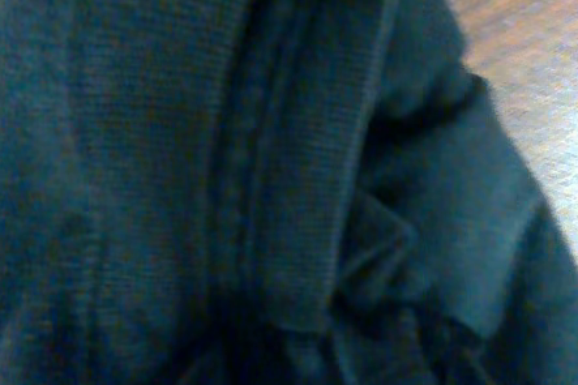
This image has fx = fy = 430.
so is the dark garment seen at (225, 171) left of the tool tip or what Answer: yes
